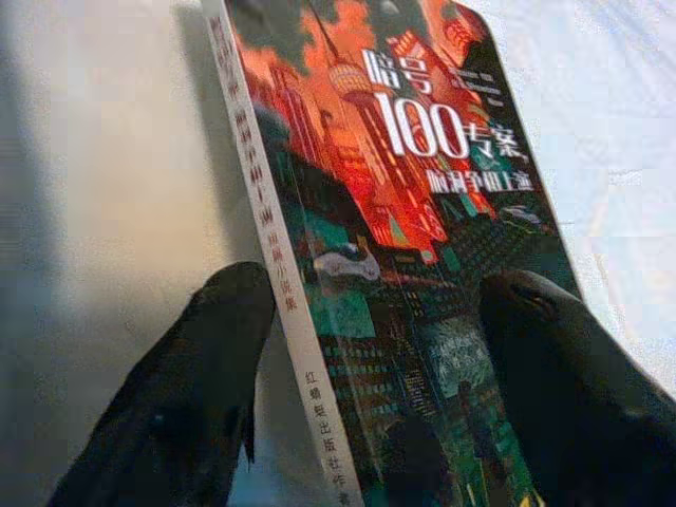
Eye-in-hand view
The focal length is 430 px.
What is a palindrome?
A palindrome is a word or phrase that reads the same forwards and backwards, such as "level".
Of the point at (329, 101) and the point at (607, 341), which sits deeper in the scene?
the point at (329, 101)
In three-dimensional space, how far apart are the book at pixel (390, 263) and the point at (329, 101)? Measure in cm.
5.2 centimetres
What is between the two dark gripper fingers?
A paperback book
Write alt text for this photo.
A paperback with a red and green city illustration and Chinese text on its cover lies on a pale surface between two black gripper fingers.
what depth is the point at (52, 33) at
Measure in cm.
12.6 centimetres
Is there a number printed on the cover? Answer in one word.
Yes
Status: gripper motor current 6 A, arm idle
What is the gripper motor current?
6 A
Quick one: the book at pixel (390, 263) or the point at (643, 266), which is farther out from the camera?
the point at (643, 266)
